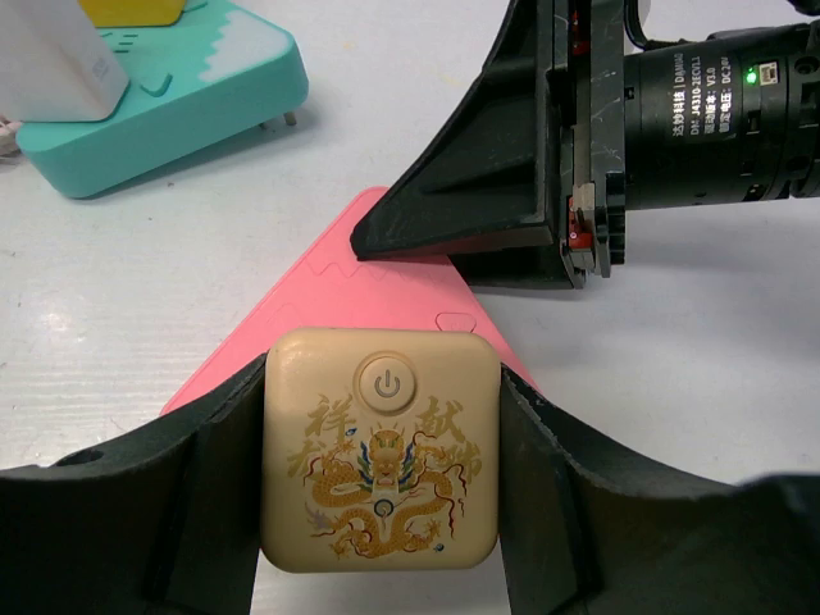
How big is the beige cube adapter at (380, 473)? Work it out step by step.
True size ≈ 5.5 cm
Edge pixels: (378, 570), (383, 331)
Size in the image = √((383 - 378)² + (570 - 331)²) = 239 px
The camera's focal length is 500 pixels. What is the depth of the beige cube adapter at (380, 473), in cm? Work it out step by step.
Depth = focal length × true size / size in the image = 500 × 5.5 / 239 = 11.5 cm
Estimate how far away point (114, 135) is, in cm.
22.3
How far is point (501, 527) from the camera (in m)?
0.125
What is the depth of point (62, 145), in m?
0.216
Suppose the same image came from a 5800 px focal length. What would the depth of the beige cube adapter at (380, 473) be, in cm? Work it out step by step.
Depth = focal length × true size / size in the image = 5800 × 5.5 / 239 = 133.5 cm
